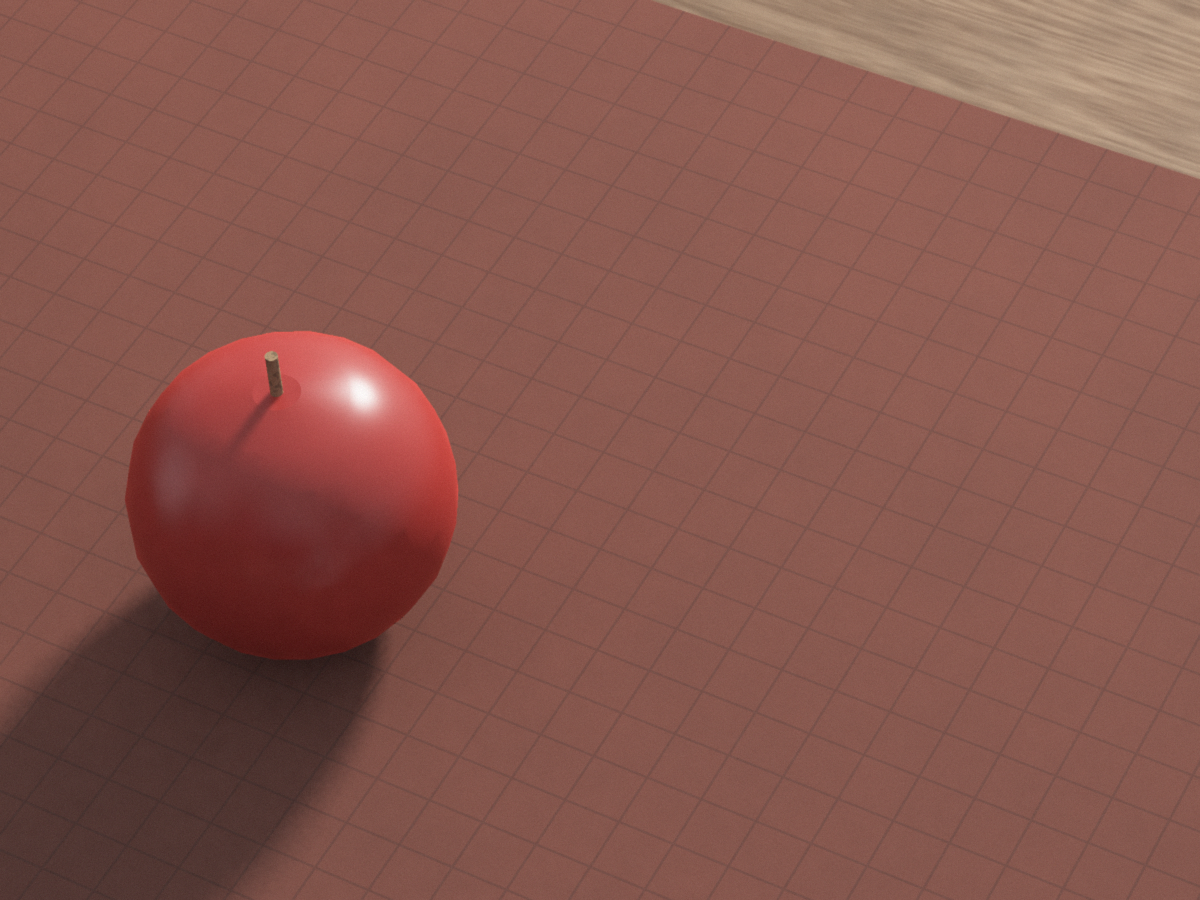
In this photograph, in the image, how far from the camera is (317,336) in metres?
0.748

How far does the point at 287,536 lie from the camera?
0.722m

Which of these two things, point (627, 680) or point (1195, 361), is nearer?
point (627, 680)

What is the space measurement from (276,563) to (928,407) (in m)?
0.155

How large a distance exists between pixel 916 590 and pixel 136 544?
0.512ft

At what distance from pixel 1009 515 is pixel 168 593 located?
0.566ft

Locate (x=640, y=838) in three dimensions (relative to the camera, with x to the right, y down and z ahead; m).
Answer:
(0.008, 0.074, 0.733)

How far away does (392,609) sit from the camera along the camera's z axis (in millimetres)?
742

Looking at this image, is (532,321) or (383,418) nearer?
(383,418)

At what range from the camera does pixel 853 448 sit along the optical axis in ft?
2.611

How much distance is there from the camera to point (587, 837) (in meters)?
0.733

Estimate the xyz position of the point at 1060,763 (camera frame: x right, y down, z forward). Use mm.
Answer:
(89, 60, 740)

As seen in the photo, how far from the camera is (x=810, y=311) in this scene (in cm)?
82.2

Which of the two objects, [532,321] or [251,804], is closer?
[251,804]

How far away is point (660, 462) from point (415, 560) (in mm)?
78

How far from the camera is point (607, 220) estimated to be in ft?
2.765

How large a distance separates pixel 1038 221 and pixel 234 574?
0.212 m

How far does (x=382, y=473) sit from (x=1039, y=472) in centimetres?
14.5

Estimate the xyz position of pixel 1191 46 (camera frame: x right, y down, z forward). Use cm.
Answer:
(31.4, -21.4, 203.8)

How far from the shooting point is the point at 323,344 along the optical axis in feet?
2.443

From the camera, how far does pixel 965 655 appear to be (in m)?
0.759
